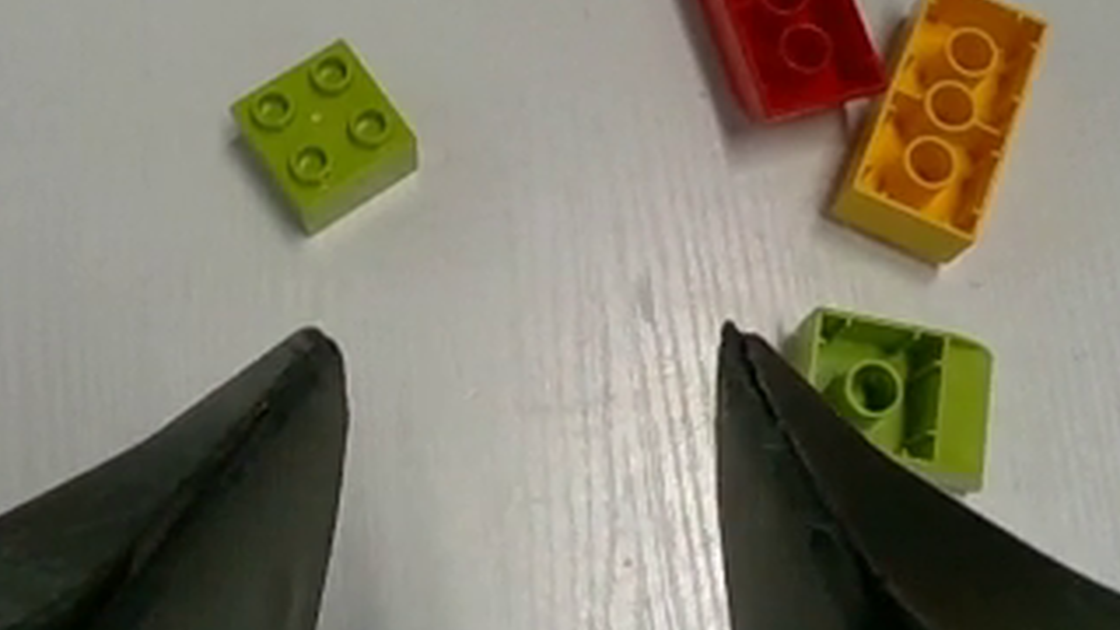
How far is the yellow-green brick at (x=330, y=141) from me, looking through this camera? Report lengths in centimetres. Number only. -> 31.6
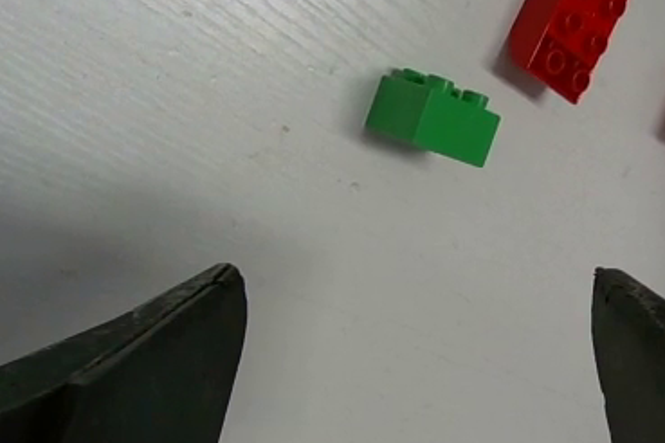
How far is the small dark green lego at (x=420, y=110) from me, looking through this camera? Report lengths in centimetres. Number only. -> 22.6
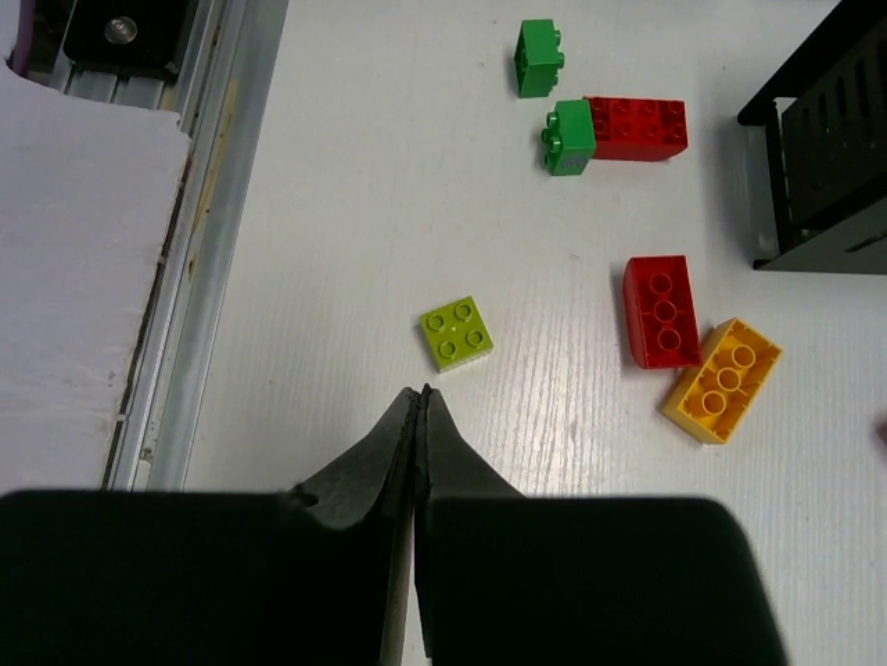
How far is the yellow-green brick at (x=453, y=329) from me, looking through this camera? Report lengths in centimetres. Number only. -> 29.6
